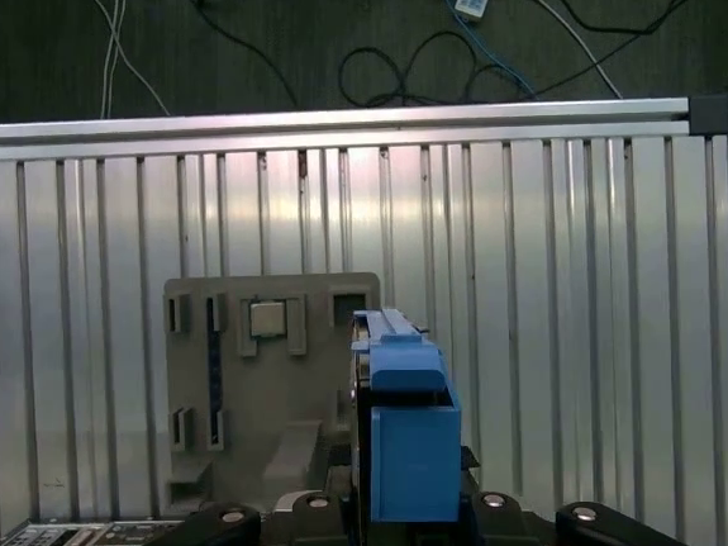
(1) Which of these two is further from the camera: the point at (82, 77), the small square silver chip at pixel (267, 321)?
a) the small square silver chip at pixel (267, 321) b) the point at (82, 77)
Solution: b)
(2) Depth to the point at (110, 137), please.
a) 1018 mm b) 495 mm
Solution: b)
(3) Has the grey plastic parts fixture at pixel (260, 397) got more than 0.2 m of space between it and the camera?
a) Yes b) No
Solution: a)
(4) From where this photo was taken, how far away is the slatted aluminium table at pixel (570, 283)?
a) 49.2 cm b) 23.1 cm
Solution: a)
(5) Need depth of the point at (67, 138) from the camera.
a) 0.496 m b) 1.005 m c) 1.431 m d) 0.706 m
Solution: a)
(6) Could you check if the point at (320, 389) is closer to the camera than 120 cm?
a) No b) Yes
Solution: b)
